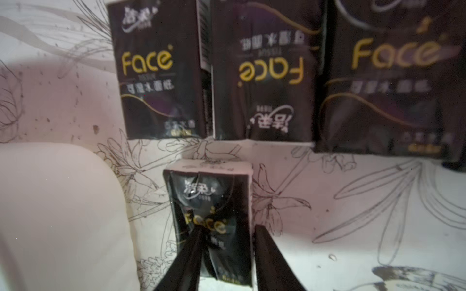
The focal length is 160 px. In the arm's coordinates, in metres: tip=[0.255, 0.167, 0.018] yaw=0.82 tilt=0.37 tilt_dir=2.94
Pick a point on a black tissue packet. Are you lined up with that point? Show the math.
Black tissue packet: at (209, 196)
Where the gripper would land: (230, 235)
Gap right in the image ≈ -0.009 m
Gap up in the image ≈ 0.027 m
Image right, in the arm's axes = (cos(yaw), sin(yaw)) = (cos(0.82), sin(0.82)) = (0.682, 0.731)
Image up, in the arm's axes = (-sin(yaw), cos(yaw)) = (-0.731, 0.682)
Move = gap right × image right + gap up × image up = -0.009 × (0.682, 0.731) + 0.027 × (-0.731, 0.682) = (-0.026, 0.012) m
Goal = tip + move = (0.255, 0.167) + (-0.026, 0.012) = (0.229, 0.179) m
Distance to move = √((-0.026)² + 0.012²) = 0.029 m
Lined up (within 0.02 m)? 0.029 ≥ 0.02, so no
